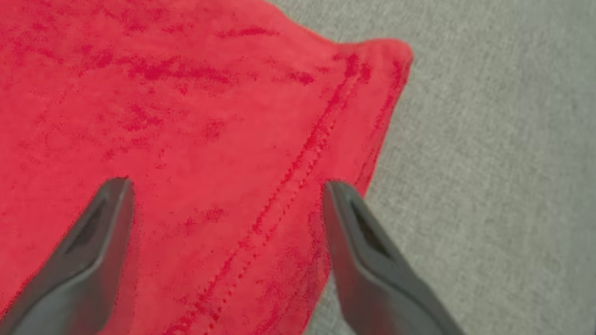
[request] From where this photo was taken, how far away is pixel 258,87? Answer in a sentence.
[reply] The picture puts pixel 258,87 at a depth of 5.4 inches.
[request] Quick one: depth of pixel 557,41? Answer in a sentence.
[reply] Pixel 557,41 lies at roughly 8.1 inches from the camera.
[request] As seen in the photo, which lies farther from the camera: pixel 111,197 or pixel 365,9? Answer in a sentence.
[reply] Checking pixel 111,197 against pixel 365,9, the farther from the camera turns out to be pixel 365,9.
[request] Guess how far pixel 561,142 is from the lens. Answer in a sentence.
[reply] The distance between the lens and pixel 561,142 is 7.3 inches.
